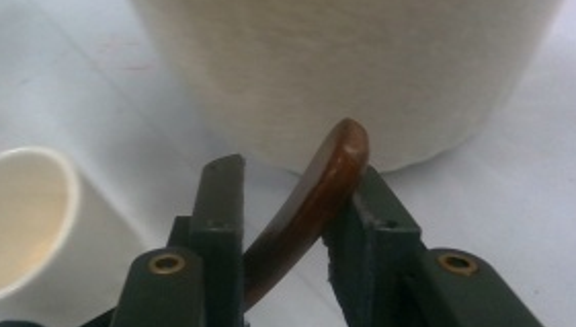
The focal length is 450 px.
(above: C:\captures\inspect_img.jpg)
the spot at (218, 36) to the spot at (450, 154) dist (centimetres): 13
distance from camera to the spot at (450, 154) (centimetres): 22
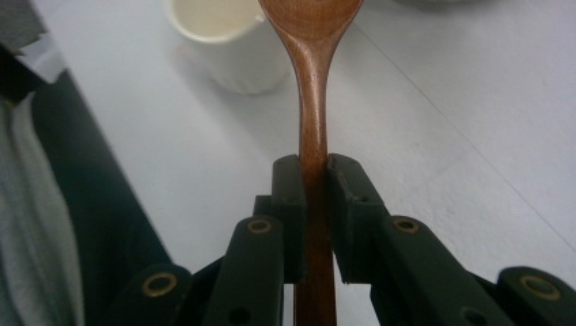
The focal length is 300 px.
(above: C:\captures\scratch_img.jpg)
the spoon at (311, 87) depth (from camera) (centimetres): 10
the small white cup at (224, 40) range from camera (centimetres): 15
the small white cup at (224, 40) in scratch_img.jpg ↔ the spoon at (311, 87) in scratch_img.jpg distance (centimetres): 7
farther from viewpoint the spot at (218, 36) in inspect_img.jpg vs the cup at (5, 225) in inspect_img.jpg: cup at (5, 225) in inspect_img.jpg
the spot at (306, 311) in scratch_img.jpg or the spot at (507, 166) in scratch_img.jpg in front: spot at (306, 311) in scratch_img.jpg
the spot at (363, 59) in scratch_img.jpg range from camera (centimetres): 21
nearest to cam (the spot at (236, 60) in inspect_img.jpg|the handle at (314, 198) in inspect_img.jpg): handle at (314, 198) in inspect_img.jpg
